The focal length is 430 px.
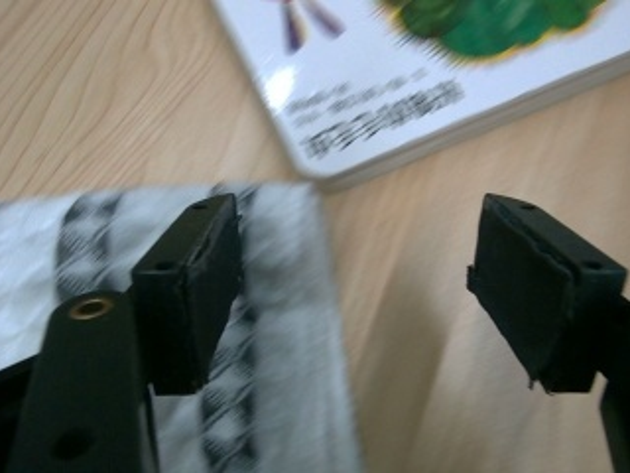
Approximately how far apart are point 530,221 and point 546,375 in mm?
29

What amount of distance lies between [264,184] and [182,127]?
3.4 centimetres

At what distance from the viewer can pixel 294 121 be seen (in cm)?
12.8

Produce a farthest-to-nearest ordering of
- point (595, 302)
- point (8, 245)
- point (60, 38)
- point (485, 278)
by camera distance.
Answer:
1. point (60, 38)
2. point (8, 245)
3. point (485, 278)
4. point (595, 302)

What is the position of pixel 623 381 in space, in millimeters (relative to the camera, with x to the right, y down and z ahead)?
(49, 23, 66)

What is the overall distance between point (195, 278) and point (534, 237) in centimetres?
6.2

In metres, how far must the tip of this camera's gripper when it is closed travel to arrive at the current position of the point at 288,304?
0.028

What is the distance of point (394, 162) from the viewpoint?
0.132 metres

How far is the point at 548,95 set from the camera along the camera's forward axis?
140mm

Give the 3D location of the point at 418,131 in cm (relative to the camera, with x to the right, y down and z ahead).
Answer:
(3.1, -3.1, 12.6)

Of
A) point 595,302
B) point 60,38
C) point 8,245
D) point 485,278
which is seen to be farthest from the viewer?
point 60,38

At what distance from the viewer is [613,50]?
0.137m

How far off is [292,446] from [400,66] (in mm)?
114

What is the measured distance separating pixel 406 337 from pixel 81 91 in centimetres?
13.1

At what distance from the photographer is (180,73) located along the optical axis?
0.148 meters

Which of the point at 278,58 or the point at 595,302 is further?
the point at 278,58

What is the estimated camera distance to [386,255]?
125 mm

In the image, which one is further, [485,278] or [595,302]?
[485,278]

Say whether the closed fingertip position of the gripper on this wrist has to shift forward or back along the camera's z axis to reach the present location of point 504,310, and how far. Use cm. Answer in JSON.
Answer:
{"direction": "back", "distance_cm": 2.3}

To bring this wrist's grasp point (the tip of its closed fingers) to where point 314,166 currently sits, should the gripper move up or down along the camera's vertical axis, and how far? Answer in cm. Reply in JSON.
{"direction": "up", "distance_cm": 2.2}

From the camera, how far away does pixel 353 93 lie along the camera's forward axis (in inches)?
5.13

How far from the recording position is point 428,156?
0.452 ft

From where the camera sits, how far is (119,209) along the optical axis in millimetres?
129

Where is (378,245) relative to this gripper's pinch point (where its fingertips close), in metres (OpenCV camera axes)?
(0.005, 0.001, 0.015)

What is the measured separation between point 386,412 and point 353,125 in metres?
0.081

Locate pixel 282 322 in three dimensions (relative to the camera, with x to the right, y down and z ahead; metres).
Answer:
(-0.009, 0.023, 0.118)
